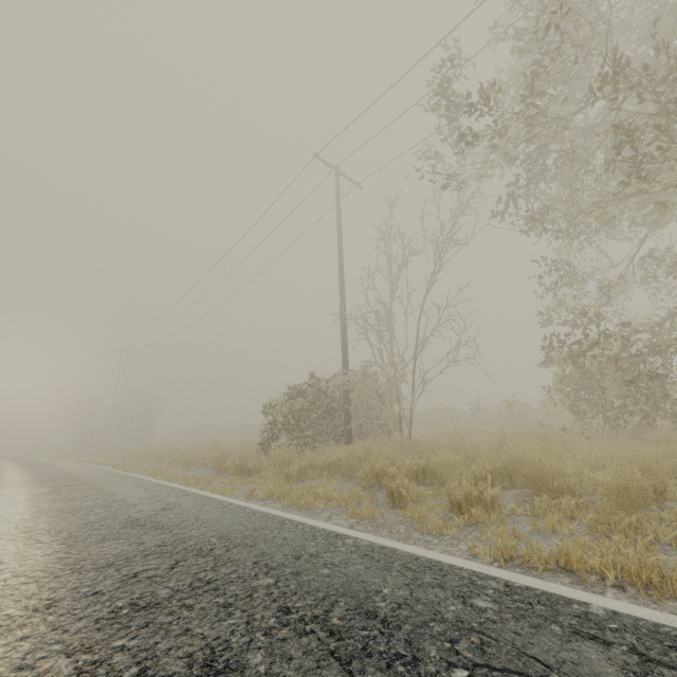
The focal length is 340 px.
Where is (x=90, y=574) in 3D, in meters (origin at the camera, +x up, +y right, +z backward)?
(-1.79, -1.88, -2.57)

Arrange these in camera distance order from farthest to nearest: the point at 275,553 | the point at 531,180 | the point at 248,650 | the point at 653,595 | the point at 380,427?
the point at 380,427
the point at 531,180
the point at 275,553
the point at 653,595
the point at 248,650

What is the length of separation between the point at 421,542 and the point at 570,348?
26.6ft

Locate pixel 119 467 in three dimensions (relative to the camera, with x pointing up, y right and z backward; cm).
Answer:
(-525, -897, -1383)

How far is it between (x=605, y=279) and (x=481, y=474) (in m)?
8.04

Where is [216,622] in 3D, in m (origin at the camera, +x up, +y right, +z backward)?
(-1.54, -0.66, -1.83)

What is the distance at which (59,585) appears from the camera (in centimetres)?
240

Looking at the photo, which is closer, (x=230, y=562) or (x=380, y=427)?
(x=230, y=562)

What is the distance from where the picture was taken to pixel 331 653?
5.04 feet

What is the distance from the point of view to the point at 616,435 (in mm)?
9812

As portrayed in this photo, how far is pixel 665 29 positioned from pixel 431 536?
1207 cm

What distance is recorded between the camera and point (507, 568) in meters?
2.62

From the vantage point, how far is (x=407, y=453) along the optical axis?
7984mm

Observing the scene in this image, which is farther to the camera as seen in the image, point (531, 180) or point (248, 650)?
point (531, 180)

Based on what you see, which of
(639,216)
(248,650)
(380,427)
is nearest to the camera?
(248,650)

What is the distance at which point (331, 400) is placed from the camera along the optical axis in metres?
13.8

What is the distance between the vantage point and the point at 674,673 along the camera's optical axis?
4.36 ft

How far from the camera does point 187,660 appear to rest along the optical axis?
60.3 inches

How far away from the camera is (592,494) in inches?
193

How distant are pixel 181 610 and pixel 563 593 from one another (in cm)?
224

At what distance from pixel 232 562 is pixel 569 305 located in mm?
11245

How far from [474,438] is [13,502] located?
34.2 ft

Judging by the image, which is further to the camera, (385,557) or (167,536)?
(167,536)
